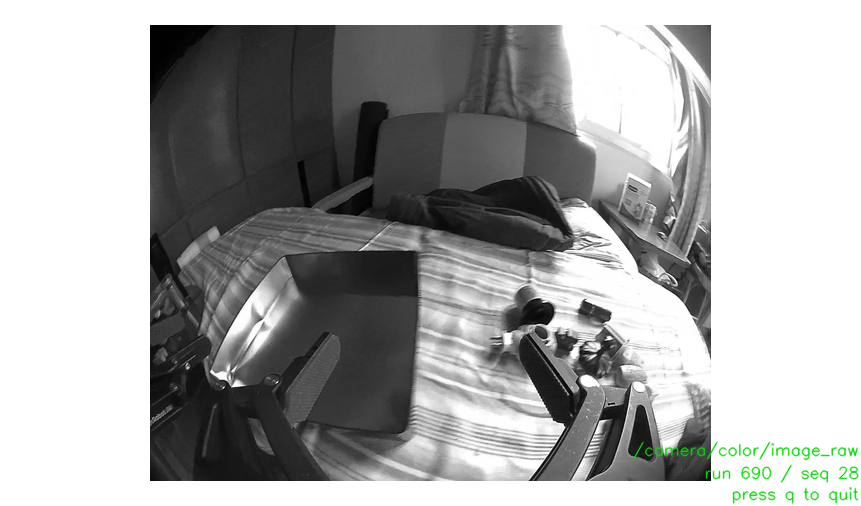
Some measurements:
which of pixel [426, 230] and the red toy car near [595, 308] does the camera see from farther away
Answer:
Pixel [426, 230]
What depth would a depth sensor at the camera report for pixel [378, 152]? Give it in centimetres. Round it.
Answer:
101 cm
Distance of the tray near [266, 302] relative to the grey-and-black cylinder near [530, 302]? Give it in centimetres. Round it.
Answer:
43 cm
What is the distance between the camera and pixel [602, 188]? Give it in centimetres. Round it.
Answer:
92 cm
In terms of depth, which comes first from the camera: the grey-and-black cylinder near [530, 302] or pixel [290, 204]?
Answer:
The grey-and-black cylinder near [530, 302]
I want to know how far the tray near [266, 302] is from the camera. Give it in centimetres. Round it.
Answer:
30 cm
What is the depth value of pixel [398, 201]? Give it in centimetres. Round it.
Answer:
54 cm
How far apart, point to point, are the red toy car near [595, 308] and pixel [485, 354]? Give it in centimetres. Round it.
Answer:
23 cm
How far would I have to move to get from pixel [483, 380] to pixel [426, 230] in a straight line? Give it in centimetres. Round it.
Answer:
38 cm
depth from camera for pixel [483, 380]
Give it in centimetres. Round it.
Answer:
23 cm
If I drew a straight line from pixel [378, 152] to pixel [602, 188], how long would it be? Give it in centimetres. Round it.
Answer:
133 cm
